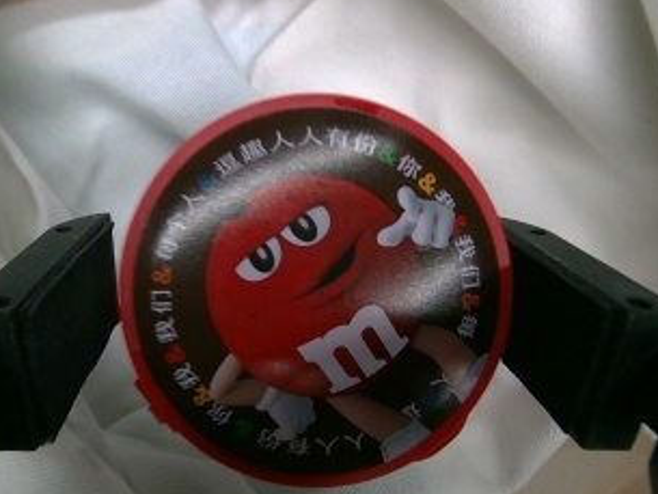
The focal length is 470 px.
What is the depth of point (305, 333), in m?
0.07
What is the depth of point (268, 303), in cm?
6.8
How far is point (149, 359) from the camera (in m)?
0.07
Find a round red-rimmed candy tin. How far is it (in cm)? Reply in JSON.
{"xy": [316, 272], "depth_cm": 6.9}
